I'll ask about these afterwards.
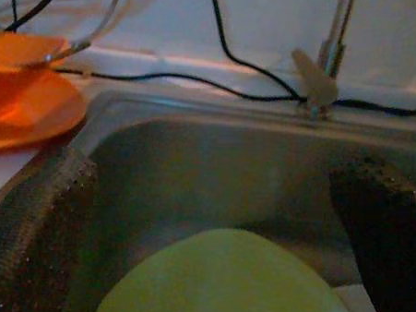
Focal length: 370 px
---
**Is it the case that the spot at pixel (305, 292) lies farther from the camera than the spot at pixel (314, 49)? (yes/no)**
No.

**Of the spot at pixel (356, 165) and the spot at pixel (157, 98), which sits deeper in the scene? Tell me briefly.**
The spot at pixel (157, 98), by depth.

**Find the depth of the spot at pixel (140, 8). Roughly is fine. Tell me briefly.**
Looks like 456 millimeters.

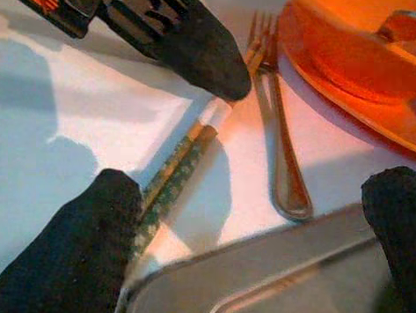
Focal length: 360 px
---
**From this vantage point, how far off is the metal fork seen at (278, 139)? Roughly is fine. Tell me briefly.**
Roughly 210 millimeters from the viewpoint.

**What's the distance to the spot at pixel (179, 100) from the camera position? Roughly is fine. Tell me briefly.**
217 millimeters from the camera.

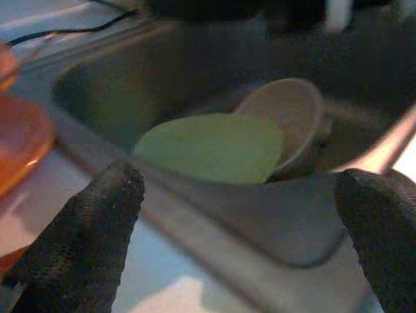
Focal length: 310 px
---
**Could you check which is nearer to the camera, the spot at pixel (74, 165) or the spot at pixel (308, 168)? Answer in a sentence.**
The spot at pixel (74, 165) is nearer the lens.

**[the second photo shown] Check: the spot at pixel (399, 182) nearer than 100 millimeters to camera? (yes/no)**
Yes.

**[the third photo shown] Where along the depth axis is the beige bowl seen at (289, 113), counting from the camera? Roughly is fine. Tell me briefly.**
Depth: 460 millimeters.

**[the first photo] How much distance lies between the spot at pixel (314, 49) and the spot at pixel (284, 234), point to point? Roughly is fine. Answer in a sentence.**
My estimate is 243 millimeters.

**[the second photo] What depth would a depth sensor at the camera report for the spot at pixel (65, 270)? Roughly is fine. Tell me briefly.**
Around 64 millimeters.

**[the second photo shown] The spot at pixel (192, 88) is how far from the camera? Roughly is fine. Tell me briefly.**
Approximately 228 millimeters.

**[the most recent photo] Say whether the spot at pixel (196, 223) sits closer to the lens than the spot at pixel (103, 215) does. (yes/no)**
No.

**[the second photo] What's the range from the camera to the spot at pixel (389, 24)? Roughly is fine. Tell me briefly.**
Roughly 201 millimeters from the viewpoint.

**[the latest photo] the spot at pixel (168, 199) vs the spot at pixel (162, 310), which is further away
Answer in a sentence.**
The spot at pixel (168, 199), it's more distant.

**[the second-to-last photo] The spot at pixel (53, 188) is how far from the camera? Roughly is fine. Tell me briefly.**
About 158 millimeters.

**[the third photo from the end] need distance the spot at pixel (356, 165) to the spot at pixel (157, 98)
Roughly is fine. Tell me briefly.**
Just about 363 millimeters.

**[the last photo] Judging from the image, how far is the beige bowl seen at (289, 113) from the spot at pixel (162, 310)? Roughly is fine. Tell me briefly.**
378 millimeters

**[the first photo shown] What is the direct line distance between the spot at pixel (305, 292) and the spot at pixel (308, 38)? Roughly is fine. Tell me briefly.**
About 303 millimeters, straight-line.

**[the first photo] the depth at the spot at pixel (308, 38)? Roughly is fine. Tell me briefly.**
Maybe 473 millimeters.

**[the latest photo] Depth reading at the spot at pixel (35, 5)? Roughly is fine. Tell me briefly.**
About 422 millimeters from the camera.

